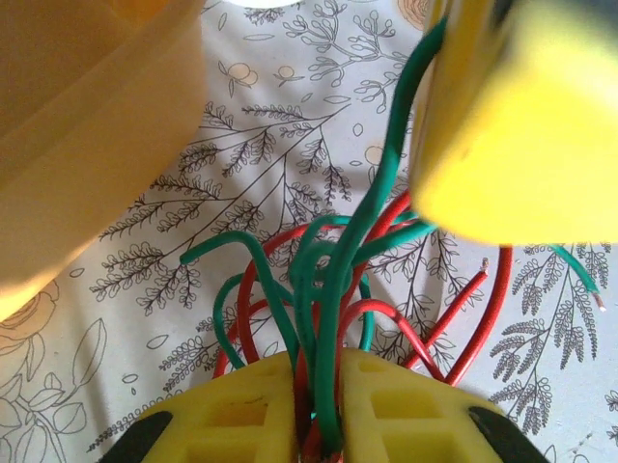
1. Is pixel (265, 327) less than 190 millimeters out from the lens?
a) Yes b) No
a)
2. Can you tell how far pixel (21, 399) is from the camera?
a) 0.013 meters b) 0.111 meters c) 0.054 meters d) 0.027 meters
b)
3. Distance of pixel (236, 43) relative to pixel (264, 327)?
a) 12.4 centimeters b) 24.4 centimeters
a)
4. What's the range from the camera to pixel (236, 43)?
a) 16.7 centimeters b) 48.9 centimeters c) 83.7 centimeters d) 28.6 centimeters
a)
